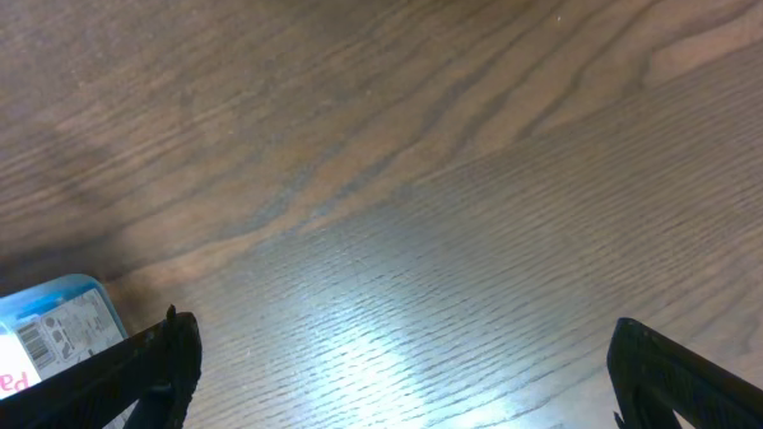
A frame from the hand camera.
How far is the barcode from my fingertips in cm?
22.2 cm

